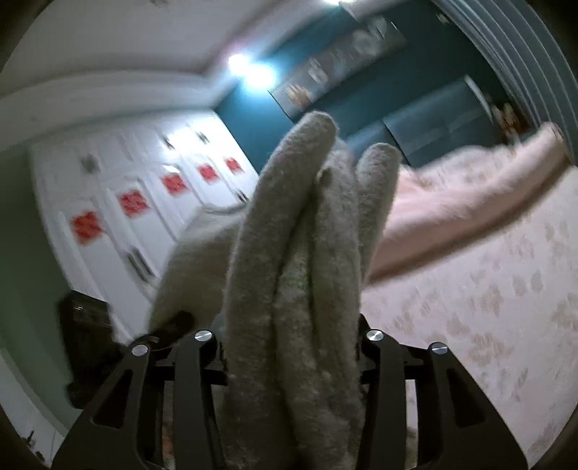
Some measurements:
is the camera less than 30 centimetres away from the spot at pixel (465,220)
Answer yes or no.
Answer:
No
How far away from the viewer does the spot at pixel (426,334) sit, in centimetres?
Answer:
Depth: 48.6 centimetres.
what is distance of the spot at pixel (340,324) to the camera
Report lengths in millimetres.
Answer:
73 millimetres or so.
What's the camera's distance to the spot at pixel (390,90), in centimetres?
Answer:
139.3 centimetres or so.
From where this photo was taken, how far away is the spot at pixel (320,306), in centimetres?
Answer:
The spot at pixel (320,306) sits about 7.6 centimetres away.
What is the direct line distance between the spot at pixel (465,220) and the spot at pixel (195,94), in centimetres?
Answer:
Roughly 238.8 centimetres.
